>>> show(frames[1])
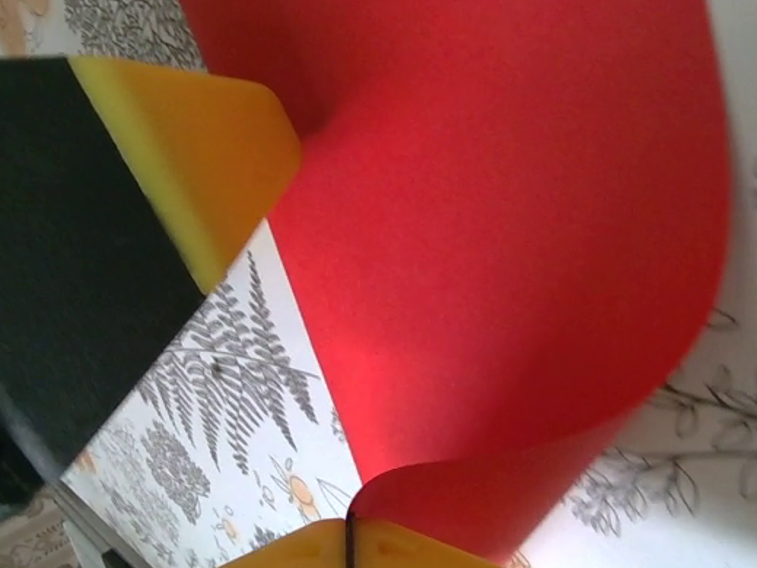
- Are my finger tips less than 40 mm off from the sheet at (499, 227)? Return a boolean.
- false
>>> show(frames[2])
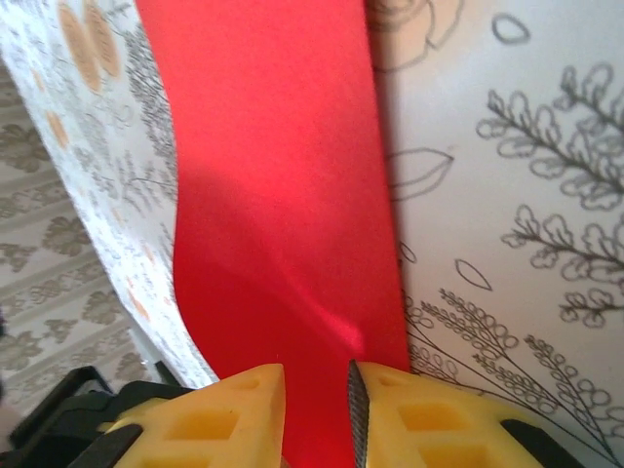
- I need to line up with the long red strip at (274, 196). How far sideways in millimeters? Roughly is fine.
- left: 11 mm
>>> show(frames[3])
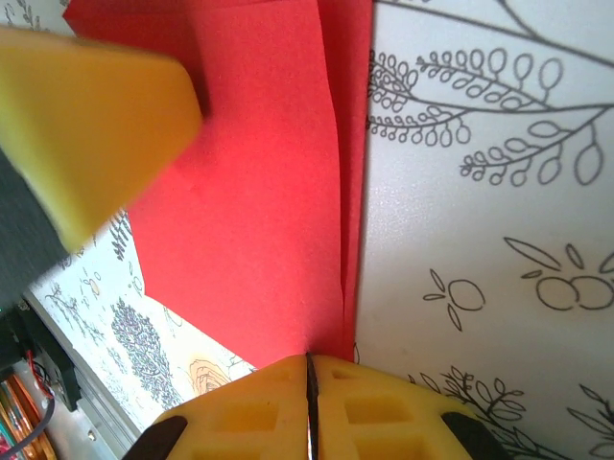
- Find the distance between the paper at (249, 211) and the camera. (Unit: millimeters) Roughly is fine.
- 86 mm
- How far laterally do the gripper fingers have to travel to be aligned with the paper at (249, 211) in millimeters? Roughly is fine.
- left: 15 mm
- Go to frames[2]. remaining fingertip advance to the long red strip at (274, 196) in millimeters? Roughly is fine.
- 24 mm
